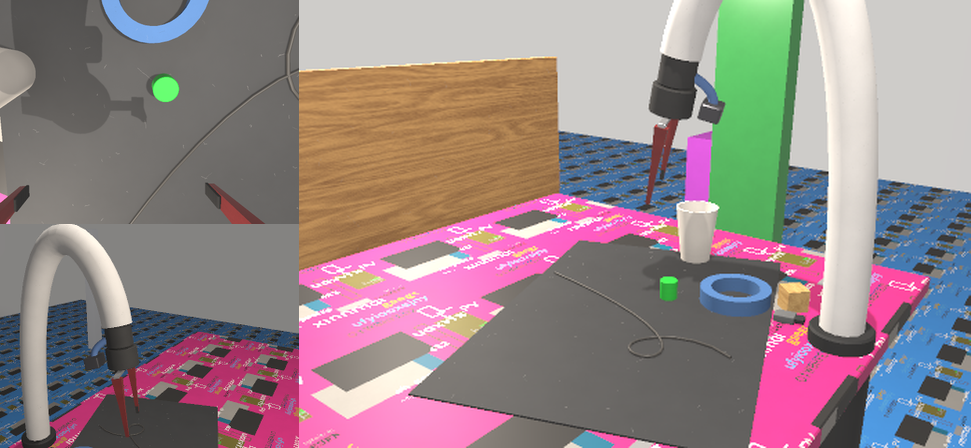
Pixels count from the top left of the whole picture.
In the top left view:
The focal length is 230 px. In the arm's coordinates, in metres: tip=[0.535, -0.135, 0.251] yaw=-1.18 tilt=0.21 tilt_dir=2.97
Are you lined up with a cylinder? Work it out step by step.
Cylinder: at (165, 87)
Where the gripper would land: (130, 111)
Gap right in the picture: about 0.038 m
Gap up in the picture: about 0.036 m
Picture right, in the arm's axes = (cos(yaw), sin(yaw)) = (cos(-1.18), sin(-1.18)) = (0.381, -0.925)
Picture up, in the arm's axes = (-sin(yaw), cos(yaw)) = (0.925, 0.381)
Move = gap right * picture right + gap up * picture up = 0.038 * (0.381, -0.925) + 0.036 * (0.925, 0.381) = (0.048, -0.021) m
New position = tip + move = (0.535, -0.135) + (0.048, -0.021) = (0.583, -0.156) m
Distance to move = sqrt(0.048^2 + (-0.021)^2) = 0.052 m
Lined up (within 0.02 m)? 0.052 >= 0.02, so no
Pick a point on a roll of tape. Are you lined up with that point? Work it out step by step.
Roll of tape: at (168, 31)
Where the gripper would land: (130, 111)
Gap right in the picture: about 0.040 m
Gap up in the picture: about 0.094 m
Picture right, in the arm's axes = (cos(yaw), sin(yaw)) = (cos(-1.18), sin(-1.18)) = (0.381, -0.925)
Picture up, in the arm's axes = (-sin(yaw), cos(yaw)) = (0.925, 0.381)
Move = gap right * picture right + gap up * picture up = 0.040 * (0.381, -0.925) + 0.094 * (0.925, 0.381) = (0.102, -0.001) m
New position = tip + move = (0.535, -0.135) + (0.102, -0.001) = (0.637, -0.136) m
Distance to move = sqrt(0.102^2 + (-0.001)^2) = 0.102 m
Lined up (within 0.02 m)? 0.102 >= 0.02, so no
